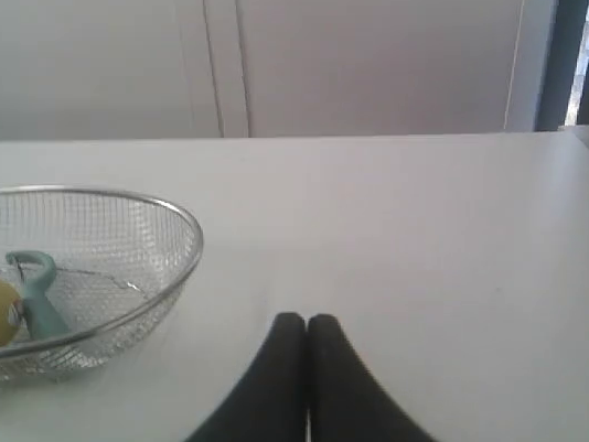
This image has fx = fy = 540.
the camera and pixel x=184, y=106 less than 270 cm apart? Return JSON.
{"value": true}
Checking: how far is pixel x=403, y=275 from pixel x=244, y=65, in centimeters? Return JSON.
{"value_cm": 75.3}
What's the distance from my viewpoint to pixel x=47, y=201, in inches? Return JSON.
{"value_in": 19.5}
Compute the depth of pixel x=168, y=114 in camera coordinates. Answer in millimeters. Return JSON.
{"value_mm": 1160}
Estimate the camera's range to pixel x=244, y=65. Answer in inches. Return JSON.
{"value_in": 42.7}
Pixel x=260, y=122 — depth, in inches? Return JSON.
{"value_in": 44.8}
